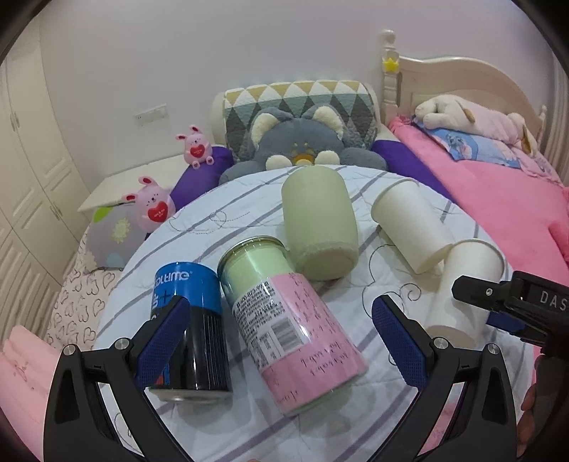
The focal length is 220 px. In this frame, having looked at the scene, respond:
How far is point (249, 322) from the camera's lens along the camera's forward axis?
13.7cm

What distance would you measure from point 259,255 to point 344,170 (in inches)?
10.36

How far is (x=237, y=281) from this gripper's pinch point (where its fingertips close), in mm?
42

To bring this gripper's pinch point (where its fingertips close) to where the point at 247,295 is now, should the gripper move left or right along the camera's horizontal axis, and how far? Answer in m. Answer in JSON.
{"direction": "left", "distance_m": 0.022}

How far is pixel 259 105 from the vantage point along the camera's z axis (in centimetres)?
82.3

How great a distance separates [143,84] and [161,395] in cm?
136.3

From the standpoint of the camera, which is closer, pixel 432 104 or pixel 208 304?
pixel 208 304

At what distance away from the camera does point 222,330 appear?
160 millimetres

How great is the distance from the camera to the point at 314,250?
0.182 metres

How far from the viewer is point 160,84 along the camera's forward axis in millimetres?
848

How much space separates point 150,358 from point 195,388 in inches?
2.54

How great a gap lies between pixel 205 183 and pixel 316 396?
0.706m

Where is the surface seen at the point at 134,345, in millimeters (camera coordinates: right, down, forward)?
(-56, 43, 63)

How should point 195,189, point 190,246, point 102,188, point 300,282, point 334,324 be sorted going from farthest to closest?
1. point 102,188
2. point 195,189
3. point 190,246
4. point 300,282
5. point 334,324

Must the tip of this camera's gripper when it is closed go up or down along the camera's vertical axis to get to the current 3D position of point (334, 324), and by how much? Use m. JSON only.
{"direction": "down", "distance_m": 0.026}

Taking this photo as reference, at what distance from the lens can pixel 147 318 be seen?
19.7 centimetres

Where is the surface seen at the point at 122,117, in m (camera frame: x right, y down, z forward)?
(-0.977, -0.719, 0.956)

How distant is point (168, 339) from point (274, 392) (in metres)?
0.075

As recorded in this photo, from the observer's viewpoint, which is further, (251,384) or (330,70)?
(330,70)

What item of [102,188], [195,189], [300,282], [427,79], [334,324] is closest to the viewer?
[334,324]

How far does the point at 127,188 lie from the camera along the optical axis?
39.75 inches

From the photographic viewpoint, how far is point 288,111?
811mm

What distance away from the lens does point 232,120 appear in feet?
2.789

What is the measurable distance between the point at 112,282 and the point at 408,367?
42.97 inches

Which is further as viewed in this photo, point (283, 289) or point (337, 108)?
point (337, 108)

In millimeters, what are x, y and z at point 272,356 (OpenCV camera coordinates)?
(-4, 74, 117)

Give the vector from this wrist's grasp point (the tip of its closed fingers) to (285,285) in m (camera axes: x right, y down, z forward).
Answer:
(0.004, 0.000, 0.016)
